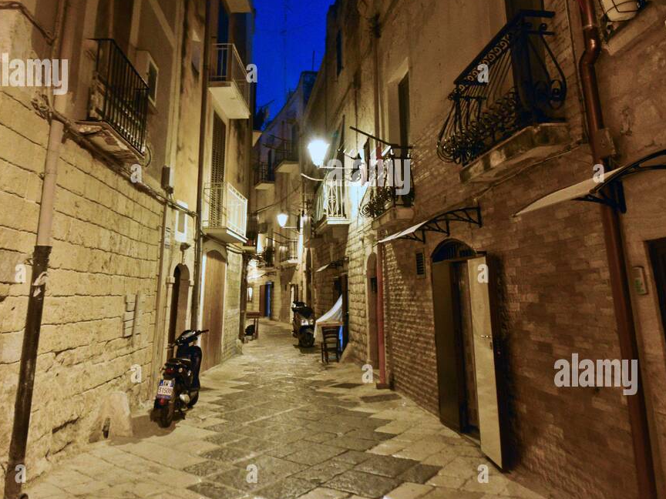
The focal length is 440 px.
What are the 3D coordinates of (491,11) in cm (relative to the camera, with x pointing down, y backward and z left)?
(-313, -530, -208)

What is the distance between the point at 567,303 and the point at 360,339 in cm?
810

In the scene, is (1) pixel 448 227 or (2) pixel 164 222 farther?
(2) pixel 164 222

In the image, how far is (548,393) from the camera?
168 inches

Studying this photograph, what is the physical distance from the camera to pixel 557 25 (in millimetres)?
3993

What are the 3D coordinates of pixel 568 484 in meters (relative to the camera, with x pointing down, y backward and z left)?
(2.10, -3.98, -2.14)

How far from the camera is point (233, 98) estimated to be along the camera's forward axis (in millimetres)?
12175

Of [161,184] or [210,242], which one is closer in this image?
[161,184]

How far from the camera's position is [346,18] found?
13.0 meters

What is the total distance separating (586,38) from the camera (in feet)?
11.5

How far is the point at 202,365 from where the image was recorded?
11249 mm

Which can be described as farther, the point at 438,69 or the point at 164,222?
the point at 164,222

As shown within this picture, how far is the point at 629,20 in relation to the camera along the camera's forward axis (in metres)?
3.09

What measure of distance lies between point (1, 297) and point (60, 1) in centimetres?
307

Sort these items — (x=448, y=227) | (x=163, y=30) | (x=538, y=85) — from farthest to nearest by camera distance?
(x=163, y=30), (x=448, y=227), (x=538, y=85)

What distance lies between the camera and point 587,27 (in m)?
3.49

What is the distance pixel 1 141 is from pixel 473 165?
4445 millimetres

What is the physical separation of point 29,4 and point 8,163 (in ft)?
5.10

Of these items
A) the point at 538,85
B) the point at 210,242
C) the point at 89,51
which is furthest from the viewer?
the point at 210,242

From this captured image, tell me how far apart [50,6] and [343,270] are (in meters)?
10.0

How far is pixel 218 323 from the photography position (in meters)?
12.8

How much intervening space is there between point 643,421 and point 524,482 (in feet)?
5.53

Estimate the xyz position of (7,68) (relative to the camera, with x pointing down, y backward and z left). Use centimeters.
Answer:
(-158, -386, 277)
